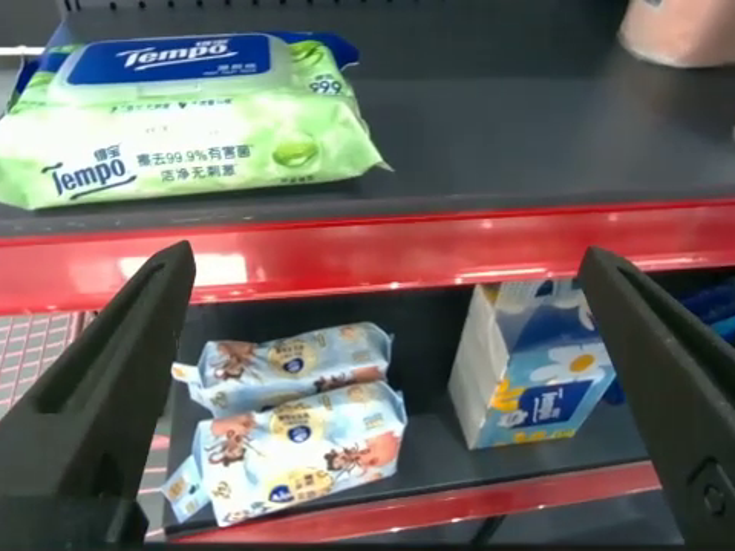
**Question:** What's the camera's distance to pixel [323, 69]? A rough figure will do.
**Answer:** About 28 centimeters from the camera.

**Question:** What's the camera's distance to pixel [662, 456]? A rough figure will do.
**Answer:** About 10 centimeters from the camera.

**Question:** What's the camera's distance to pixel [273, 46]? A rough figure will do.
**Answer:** About 27 centimeters from the camera.

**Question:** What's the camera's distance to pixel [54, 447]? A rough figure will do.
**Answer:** About 7 centimeters from the camera.

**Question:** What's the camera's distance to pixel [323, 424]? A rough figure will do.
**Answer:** About 53 centimeters from the camera.

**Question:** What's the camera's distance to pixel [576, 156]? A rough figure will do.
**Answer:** About 31 centimeters from the camera.

